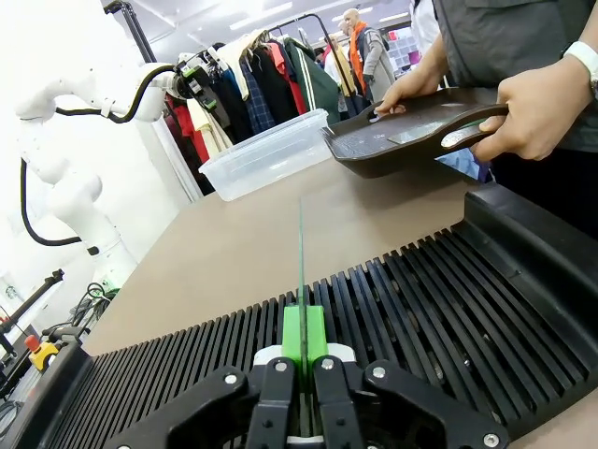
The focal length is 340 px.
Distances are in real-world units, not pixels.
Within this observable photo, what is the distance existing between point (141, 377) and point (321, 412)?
22.5 cm

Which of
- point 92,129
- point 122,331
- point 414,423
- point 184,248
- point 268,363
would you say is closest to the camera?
point 414,423

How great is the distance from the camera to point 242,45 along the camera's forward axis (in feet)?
5.780

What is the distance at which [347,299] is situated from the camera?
0.821 ft

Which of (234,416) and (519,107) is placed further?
(519,107)

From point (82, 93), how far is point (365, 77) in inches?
115.24

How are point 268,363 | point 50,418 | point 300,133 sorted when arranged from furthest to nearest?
1. point 300,133
2. point 50,418
3. point 268,363

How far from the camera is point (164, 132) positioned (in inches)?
83.44

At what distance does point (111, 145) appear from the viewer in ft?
5.852

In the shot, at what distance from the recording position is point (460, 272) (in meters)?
0.224

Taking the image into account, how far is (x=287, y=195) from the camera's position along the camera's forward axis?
64.3 centimetres

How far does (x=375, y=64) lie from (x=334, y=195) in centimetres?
298.8

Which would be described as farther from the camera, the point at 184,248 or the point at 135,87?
the point at 135,87

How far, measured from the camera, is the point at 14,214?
6.094 ft

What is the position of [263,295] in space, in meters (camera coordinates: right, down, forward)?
(-0.039, 0.064, 0.340)

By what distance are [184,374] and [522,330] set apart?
0.240 m

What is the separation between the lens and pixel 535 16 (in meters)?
0.267

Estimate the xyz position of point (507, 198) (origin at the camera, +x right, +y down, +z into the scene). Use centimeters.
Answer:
(16.7, -2.7, 23.5)

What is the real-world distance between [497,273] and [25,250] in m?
2.848

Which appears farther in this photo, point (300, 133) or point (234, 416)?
point (300, 133)

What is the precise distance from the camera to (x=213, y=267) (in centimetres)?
47.0

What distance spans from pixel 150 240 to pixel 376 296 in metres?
2.055

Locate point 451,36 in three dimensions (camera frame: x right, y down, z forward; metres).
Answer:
(0.230, -0.299, 0.414)
